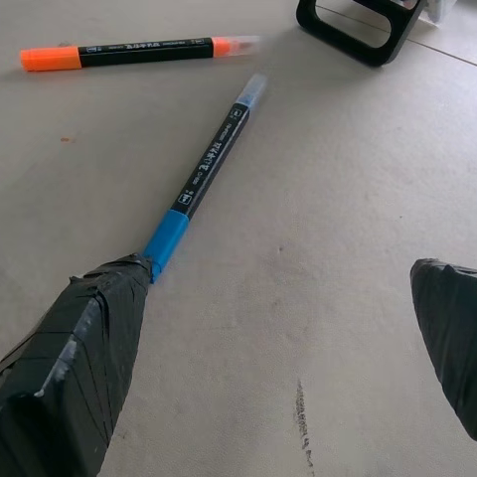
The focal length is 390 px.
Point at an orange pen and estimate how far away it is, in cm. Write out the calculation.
Position in the image: (59, 57)
Edge pixels: (21, 60), (257, 45)
Size in the image = √((257 - 21)² + (60 - 45)²) = 236 px
Physical size ≈ 14.9 cm
Distance = focal length · physical size / size in the image = 390 · 14.9 / 236 = 24.6 cm
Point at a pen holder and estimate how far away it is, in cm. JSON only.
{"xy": [400, 17], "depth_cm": 25.1}
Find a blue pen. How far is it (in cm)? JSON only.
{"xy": [171, 229], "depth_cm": 17.4}
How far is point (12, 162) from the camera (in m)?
0.193
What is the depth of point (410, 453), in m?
0.136
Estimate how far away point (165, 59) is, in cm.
24.8
